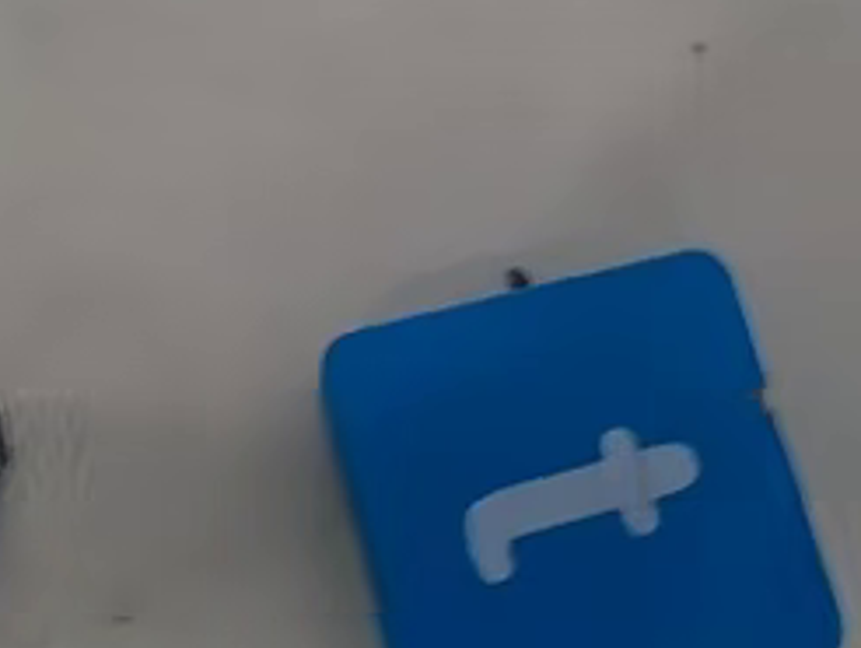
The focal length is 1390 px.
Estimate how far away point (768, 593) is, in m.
0.098
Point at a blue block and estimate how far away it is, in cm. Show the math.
Pixel: (582, 516)
Endpoints: (370, 564), (778, 439)
Size in pixels = sqrt((778 - 370)^2 + (564 - 439)^2) = 427 px
Real size ≈ 3.1 cm
Distance = focal length * real size / size in pixels = 1390 * 3.1 / 427 = 10.1 cm
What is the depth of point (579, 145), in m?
0.121
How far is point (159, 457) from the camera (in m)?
0.109
